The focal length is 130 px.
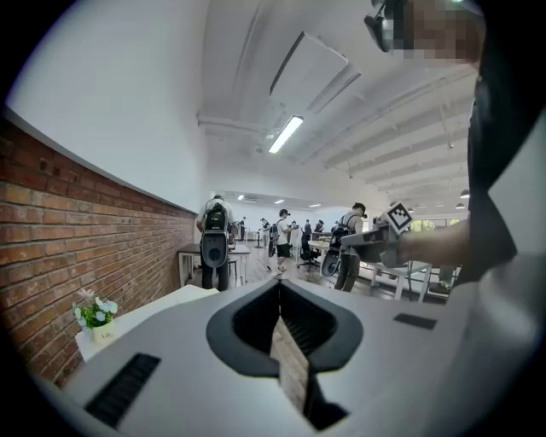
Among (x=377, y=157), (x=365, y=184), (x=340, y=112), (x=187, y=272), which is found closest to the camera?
(x=340, y=112)

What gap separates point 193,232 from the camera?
285.3 centimetres

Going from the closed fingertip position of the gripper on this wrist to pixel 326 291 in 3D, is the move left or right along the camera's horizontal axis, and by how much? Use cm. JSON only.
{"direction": "right", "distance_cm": 2.8}

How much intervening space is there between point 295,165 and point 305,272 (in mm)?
3427

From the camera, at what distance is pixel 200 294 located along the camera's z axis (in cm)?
71.5

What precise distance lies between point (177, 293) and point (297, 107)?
2.416m

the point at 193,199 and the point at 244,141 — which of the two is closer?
the point at 193,199

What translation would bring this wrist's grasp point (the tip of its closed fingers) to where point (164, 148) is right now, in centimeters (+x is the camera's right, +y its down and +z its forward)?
(-99.9, -67.6, 74.0)

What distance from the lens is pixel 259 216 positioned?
5.900 m

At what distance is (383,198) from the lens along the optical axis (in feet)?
19.679

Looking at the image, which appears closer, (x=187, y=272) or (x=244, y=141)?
(x=187, y=272)

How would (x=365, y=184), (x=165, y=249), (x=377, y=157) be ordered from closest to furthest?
(x=165, y=249)
(x=377, y=157)
(x=365, y=184)

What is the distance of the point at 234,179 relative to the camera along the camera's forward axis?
355.8 cm

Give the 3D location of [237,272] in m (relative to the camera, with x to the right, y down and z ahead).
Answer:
(-0.913, 1.319, 2.886)

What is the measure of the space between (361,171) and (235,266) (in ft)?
17.897

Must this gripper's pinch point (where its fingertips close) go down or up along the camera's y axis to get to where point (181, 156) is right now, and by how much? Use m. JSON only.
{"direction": "up", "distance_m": 0.821}

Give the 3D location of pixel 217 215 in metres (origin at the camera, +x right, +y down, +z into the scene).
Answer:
(-0.804, -0.033, 1.705)

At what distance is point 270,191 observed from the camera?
395.9 centimetres

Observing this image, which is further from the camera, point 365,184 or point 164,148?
point 365,184

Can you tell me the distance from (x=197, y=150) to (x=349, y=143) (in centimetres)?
385.0

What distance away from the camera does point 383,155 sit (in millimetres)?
3218

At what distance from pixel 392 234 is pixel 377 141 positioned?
3.996 metres

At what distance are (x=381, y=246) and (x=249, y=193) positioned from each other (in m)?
3.741

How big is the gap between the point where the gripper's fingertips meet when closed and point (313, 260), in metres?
4.041

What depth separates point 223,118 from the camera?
1.611 metres

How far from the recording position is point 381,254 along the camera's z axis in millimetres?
271

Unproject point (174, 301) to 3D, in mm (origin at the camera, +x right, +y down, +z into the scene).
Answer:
(-602, 500, 568)
